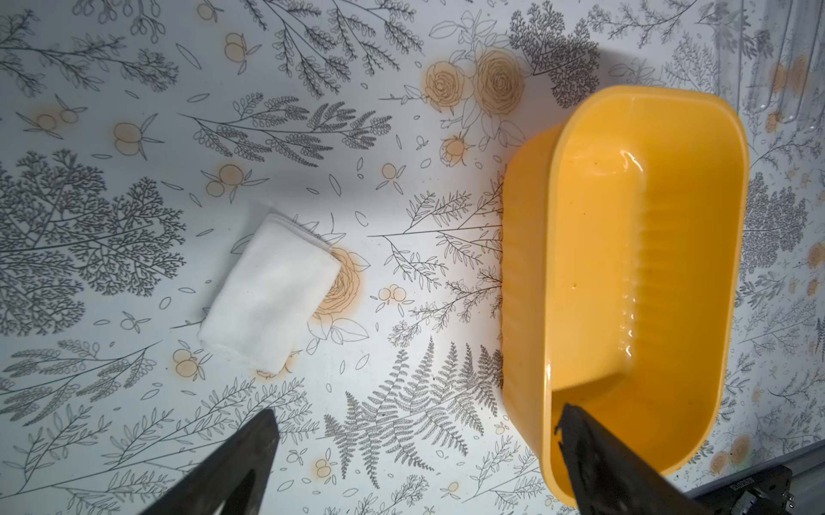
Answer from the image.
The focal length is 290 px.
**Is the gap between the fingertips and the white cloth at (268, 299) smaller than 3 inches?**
no

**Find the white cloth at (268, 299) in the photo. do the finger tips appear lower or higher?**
lower

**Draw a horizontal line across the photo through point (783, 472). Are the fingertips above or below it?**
above

